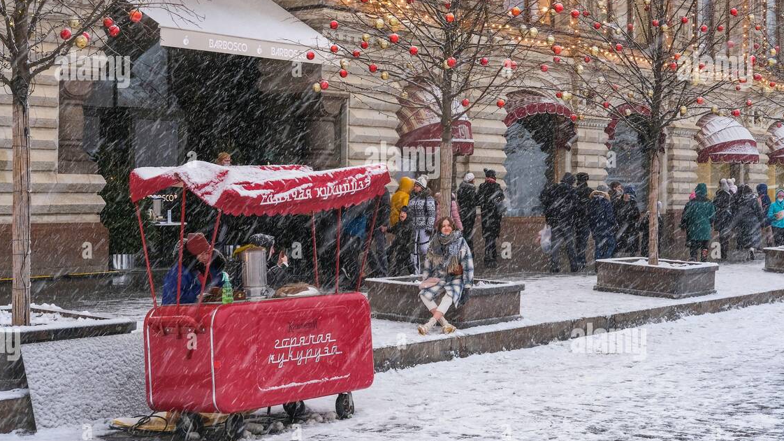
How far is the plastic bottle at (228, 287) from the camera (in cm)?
835.2
